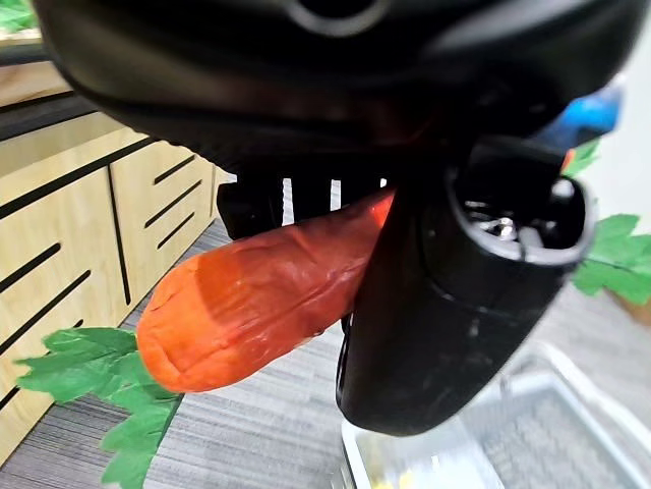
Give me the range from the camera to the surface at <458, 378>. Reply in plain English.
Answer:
The surface at <458, 378> sits about 7.2 centimeters away.
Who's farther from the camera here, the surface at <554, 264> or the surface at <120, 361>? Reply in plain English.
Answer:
The surface at <120, 361> is the more distant one.
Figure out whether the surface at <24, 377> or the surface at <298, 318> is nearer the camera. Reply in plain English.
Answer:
The surface at <298, 318> is closer.
